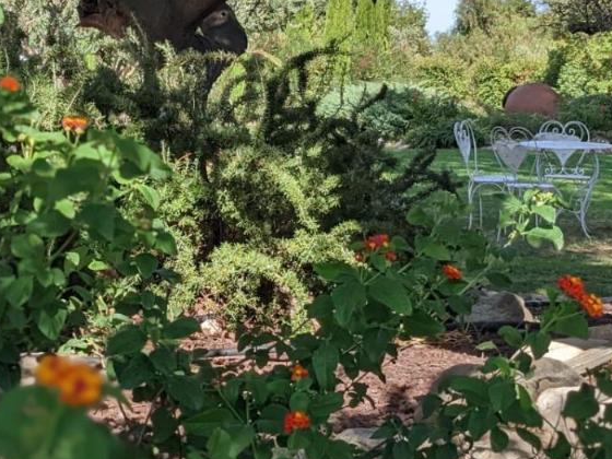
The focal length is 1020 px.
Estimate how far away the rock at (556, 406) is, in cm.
317.8
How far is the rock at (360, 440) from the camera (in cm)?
315.8
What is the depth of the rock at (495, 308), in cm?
512.1
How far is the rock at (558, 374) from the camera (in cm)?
342.0
